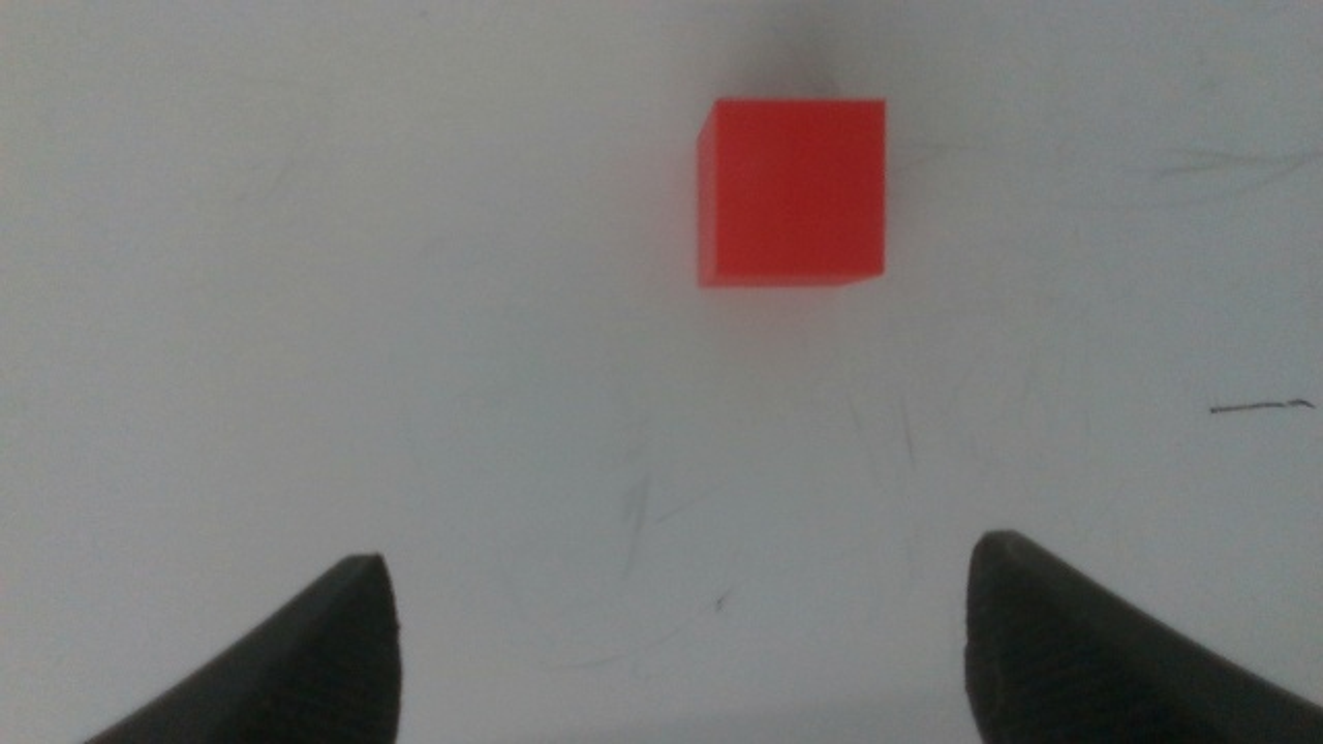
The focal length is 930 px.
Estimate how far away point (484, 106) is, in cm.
30.1
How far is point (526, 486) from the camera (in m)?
0.305
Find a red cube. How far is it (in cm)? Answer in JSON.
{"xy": [792, 153], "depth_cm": 25.6}
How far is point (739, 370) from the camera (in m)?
0.309
